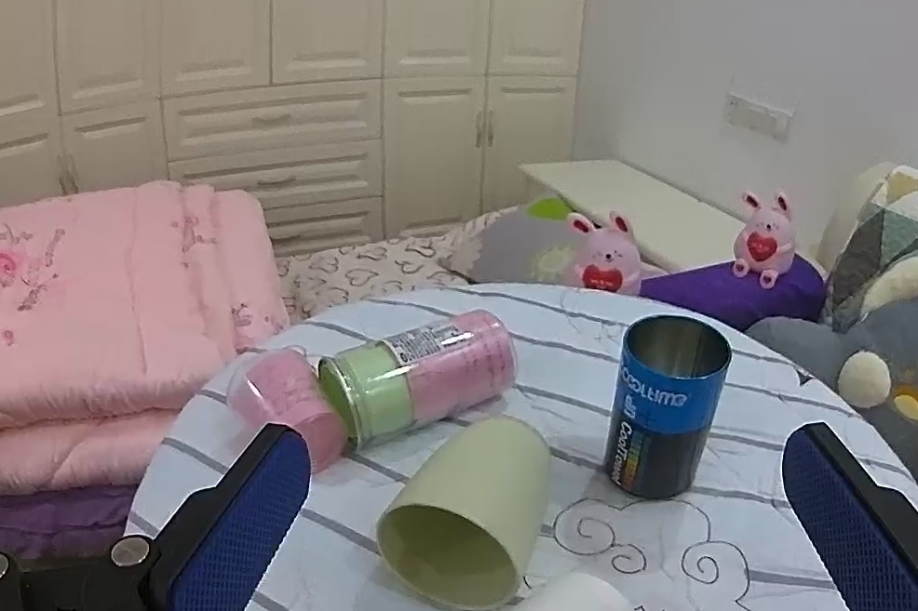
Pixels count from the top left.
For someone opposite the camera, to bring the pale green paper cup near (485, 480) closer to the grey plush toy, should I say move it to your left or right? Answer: left
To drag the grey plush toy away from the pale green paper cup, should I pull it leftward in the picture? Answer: no
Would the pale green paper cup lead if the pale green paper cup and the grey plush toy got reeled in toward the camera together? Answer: yes
